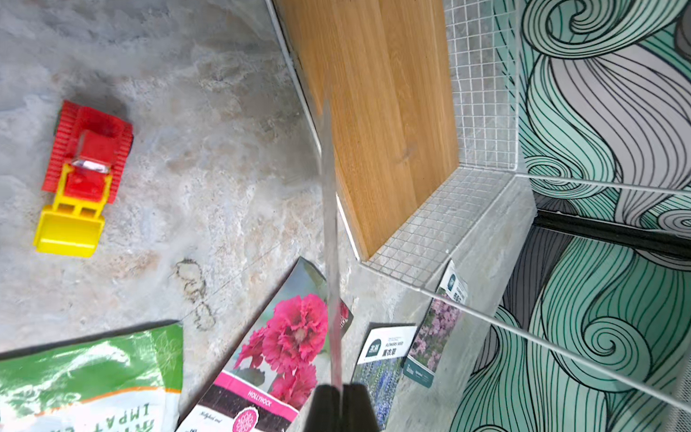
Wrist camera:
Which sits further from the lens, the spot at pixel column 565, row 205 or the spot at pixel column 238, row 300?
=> The spot at pixel column 565, row 205
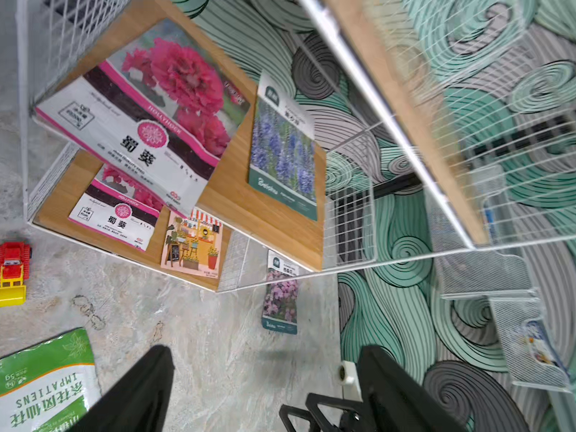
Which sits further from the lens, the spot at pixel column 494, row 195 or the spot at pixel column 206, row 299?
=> The spot at pixel column 494, row 195
